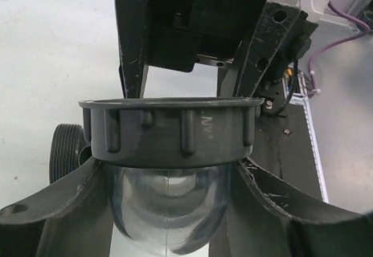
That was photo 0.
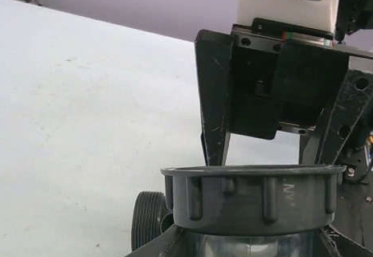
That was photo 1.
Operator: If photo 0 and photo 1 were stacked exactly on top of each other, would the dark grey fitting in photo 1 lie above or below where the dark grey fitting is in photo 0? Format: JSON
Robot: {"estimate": "below"}
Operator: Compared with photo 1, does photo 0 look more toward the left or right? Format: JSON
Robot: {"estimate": "right"}
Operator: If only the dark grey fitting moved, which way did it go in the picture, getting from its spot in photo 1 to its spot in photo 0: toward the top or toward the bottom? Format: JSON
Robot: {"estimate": "toward the top"}
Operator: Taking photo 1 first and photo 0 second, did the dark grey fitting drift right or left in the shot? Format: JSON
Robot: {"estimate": "left"}
